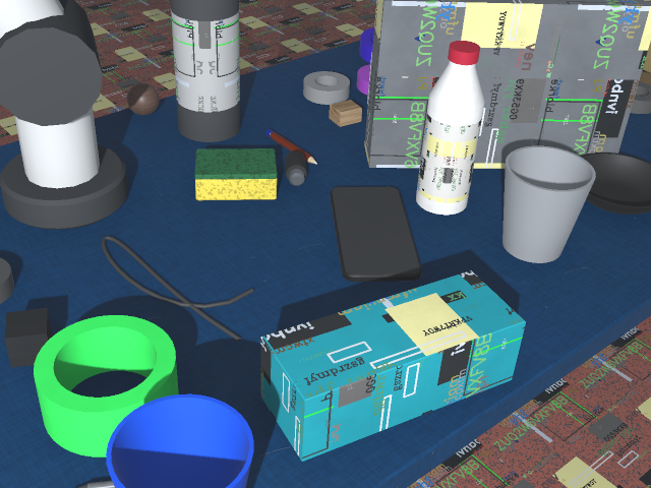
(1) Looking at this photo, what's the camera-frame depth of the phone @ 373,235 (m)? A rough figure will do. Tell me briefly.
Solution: The phone @ 373,235 sits about 0.86 m away.
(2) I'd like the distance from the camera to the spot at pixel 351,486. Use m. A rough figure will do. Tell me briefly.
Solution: Close to 0.61 m.
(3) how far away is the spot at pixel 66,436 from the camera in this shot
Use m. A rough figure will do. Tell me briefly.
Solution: Depth: 0.62 m.
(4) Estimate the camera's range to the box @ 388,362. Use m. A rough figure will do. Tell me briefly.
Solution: Maybe 0.62 m.
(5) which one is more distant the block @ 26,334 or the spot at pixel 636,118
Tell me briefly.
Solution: The spot at pixel 636,118 lies farther out.
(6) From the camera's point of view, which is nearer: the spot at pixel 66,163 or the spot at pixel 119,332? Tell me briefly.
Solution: That's the spot at pixel 119,332.
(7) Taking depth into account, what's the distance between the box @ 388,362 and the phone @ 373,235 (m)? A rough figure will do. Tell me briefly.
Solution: 0.25 m
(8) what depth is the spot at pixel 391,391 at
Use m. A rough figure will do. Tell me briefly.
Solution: Estimated at 0.63 m.
